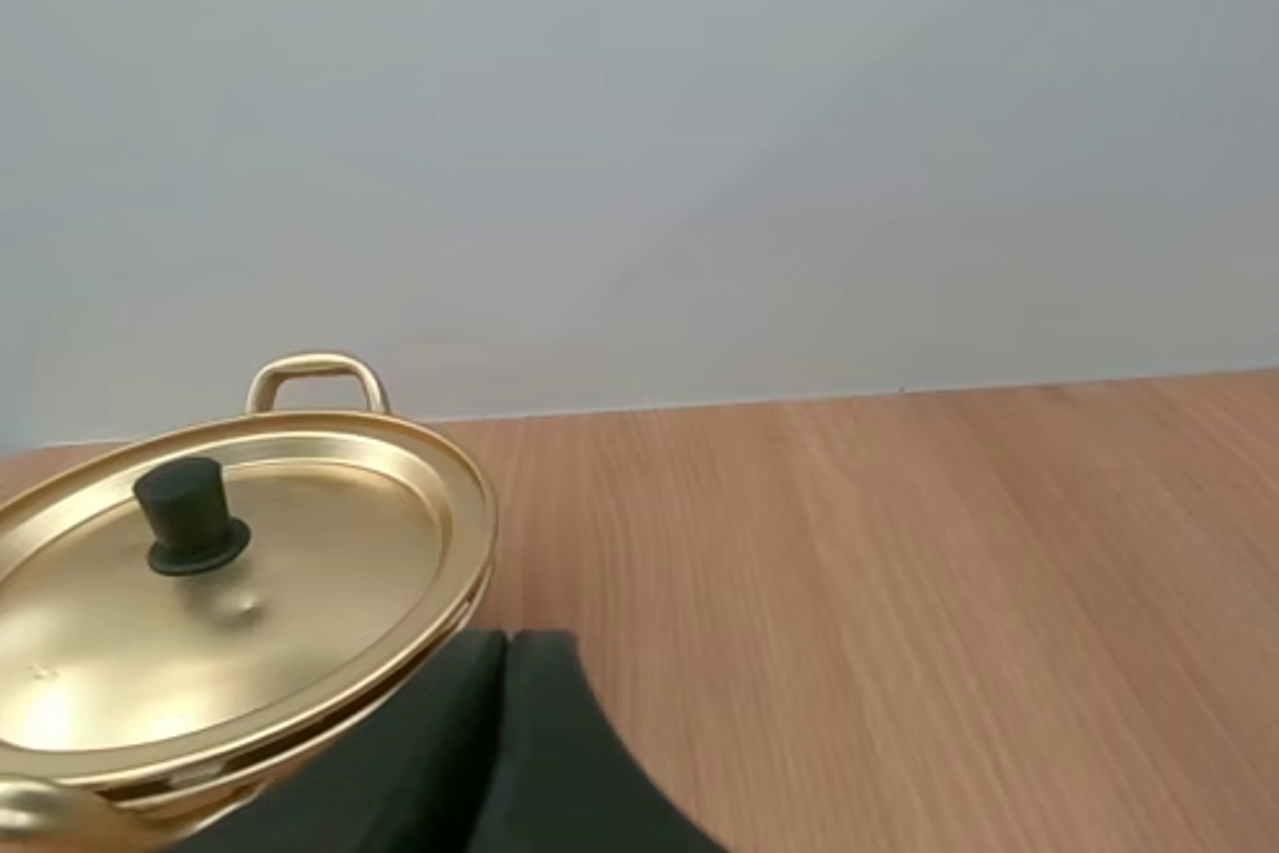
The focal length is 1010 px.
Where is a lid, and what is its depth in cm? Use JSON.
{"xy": [205, 595], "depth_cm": 26.1}
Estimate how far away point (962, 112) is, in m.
0.44
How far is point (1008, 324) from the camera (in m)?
0.49
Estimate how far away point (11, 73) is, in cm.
42.2
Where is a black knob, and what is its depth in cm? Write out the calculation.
Location: (200, 536)
Edge pixels: (163, 466), (209, 570)
Apparent size = √((209 − 163)² + (570 − 466)²) = 114 px
True size ≈ 3.1 cm
Depth = focal length × true size ÷ apparent size = 1010 × 3.1 ÷ 114 = 27.5 cm
